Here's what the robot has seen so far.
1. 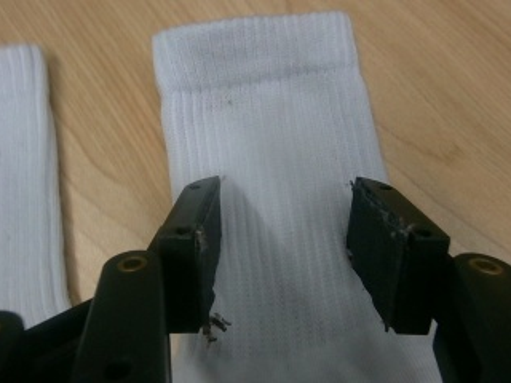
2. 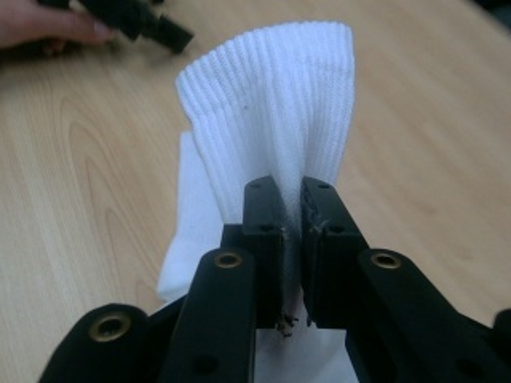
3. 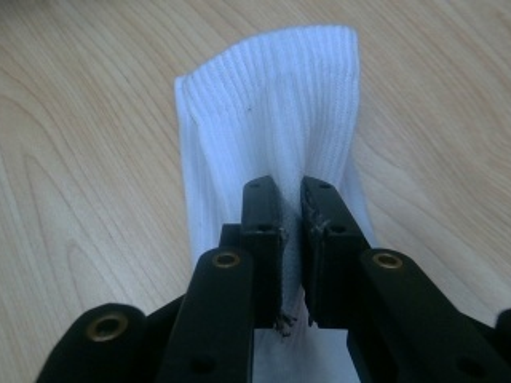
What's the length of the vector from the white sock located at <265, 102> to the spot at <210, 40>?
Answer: 7.2 centimetres
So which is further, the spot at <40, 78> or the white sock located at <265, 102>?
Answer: the spot at <40, 78>
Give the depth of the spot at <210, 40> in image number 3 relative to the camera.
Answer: 17.4 centimetres
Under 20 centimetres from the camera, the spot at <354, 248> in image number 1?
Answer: yep
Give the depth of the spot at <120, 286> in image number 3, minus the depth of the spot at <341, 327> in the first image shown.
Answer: 3.0 centimetres
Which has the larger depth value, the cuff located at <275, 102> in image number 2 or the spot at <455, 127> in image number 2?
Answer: the spot at <455, 127> in image number 2
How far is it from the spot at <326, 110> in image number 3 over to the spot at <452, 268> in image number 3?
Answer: 7.7 centimetres
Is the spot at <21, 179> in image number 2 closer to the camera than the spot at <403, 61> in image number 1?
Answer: nope
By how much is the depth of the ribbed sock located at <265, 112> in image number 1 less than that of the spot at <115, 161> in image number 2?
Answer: 15.0 centimetres
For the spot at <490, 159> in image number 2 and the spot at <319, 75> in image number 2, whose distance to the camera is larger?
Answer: the spot at <490, 159> in image number 2
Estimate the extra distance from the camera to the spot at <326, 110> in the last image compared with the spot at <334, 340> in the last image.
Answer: 2.7 centimetres
